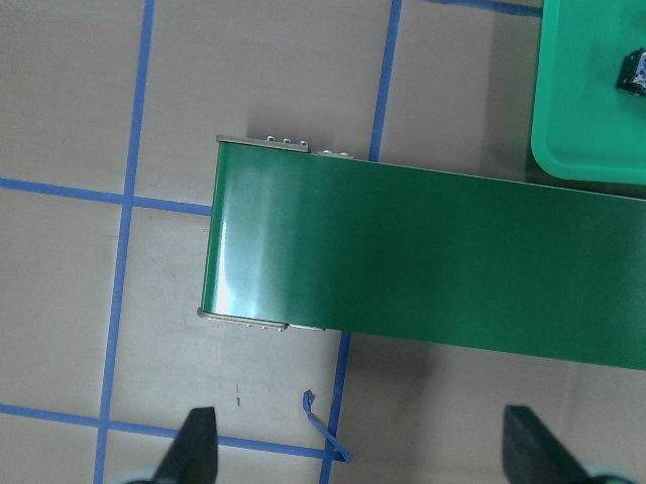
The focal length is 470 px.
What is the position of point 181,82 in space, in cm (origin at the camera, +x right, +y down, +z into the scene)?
(-14.5, -15.9, 46.5)

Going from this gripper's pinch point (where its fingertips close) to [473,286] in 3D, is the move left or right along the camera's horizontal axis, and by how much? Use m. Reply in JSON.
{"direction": "right", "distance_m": 0.115}

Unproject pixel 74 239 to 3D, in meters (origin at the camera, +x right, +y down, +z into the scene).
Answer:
(-0.259, -0.002, 0.477)

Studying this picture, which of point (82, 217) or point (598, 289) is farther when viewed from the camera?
point (82, 217)

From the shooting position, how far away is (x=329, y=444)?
1.614 feet

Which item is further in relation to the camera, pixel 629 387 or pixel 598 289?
pixel 629 387

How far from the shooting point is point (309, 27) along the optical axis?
46.0 centimetres

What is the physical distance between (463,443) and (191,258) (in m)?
0.34

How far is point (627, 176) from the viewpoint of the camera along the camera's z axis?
440 millimetres

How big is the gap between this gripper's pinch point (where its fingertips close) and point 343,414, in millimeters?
352

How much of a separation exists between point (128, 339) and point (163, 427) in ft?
0.33

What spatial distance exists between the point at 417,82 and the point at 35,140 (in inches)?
15.26

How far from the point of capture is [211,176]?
1.548 ft

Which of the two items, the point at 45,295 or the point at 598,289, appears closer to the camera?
the point at 598,289

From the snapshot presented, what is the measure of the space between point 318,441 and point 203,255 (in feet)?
0.75

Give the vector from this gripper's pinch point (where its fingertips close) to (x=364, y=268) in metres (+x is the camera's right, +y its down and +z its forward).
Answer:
(0.021, -0.035, 0.245)

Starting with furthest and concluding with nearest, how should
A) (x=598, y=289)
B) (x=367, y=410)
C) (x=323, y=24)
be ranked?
(x=367, y=410) > (x=323, y=24) > (x=598, y=289)

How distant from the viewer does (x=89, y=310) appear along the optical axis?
0.48 meters

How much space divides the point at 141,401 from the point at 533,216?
42.7 cm

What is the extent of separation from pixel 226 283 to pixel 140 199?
0.476ft

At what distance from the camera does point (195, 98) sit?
0.47 m

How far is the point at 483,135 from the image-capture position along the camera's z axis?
1.531 feet

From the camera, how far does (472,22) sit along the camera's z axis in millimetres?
458

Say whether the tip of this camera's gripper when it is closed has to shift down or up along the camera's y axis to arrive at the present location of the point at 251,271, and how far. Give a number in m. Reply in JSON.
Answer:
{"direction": "up", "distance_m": 0.032}

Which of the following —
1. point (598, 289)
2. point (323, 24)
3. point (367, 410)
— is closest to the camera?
point (598, 289)

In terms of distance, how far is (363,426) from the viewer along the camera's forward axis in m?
0.49

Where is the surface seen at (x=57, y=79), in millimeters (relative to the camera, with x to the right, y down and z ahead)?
(-270, -163, 465)
